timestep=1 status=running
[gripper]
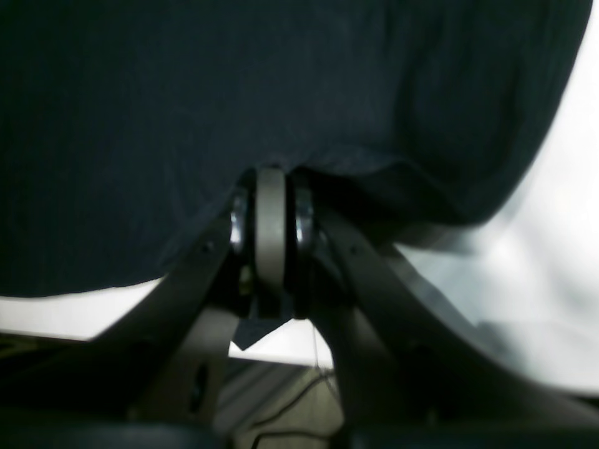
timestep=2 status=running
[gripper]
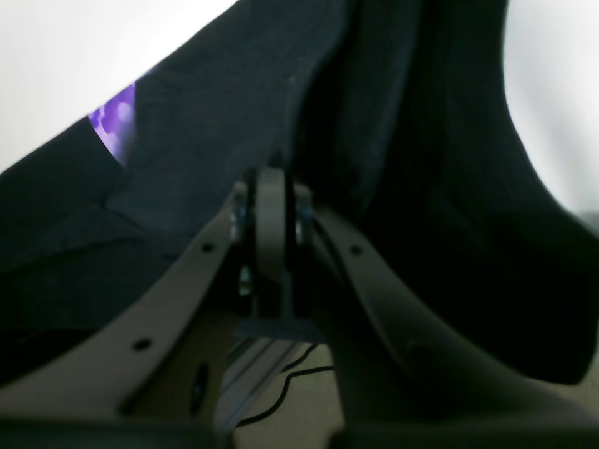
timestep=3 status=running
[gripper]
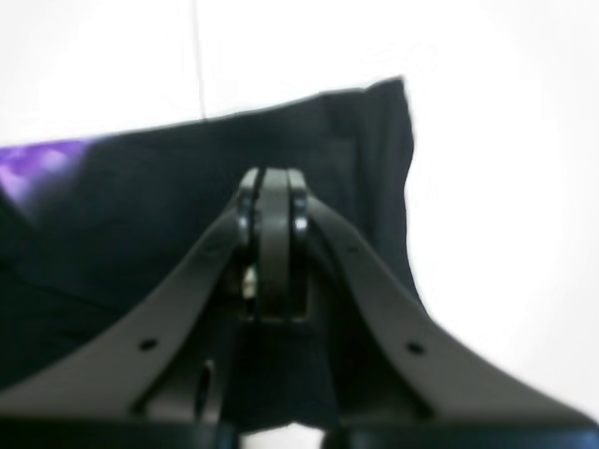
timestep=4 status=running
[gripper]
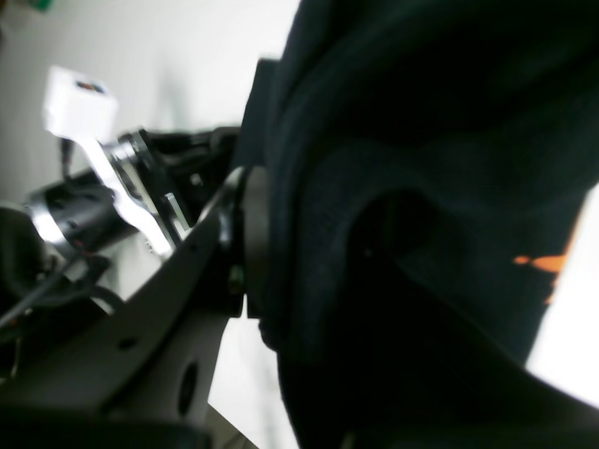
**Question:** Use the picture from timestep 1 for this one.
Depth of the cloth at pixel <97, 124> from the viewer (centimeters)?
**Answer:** ~25.8 cm

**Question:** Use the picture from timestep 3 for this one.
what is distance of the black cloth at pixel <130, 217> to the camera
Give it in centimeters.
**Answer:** ~18.7 cm

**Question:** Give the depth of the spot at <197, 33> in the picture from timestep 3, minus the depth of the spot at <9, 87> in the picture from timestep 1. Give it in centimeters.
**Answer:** -11.8 cm

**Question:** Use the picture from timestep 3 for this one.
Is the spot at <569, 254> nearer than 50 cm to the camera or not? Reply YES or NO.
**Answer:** YES

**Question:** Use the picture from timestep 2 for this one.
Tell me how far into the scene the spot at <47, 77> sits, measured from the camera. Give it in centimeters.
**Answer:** ~27.8 cm

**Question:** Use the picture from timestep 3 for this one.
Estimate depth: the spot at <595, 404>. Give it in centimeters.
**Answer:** ~22.8 cm

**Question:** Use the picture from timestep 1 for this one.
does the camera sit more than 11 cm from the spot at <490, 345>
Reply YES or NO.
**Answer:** YES

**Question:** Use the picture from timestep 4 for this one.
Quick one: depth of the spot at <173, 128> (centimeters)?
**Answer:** ~33.7 cm

